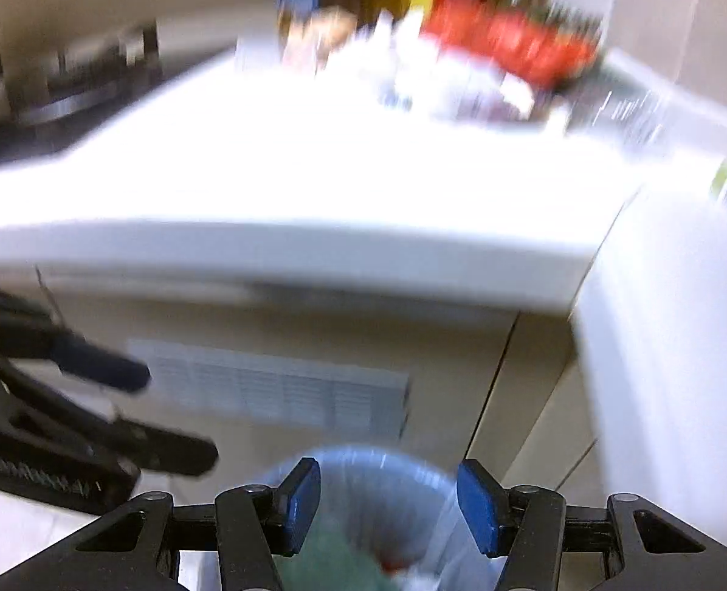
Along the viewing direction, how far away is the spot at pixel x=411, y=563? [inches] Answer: I'd estimate 16 in.
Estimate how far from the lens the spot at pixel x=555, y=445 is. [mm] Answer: It's roughly 268 mm from the lens.
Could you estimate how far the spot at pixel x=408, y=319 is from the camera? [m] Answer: Its depth is about 0.27 m.
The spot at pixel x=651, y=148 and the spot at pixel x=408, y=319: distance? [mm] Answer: About 251 mm apart.
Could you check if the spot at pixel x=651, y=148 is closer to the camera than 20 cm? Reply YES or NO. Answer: NO
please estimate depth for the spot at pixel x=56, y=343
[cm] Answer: Somewhere near 17 cm.
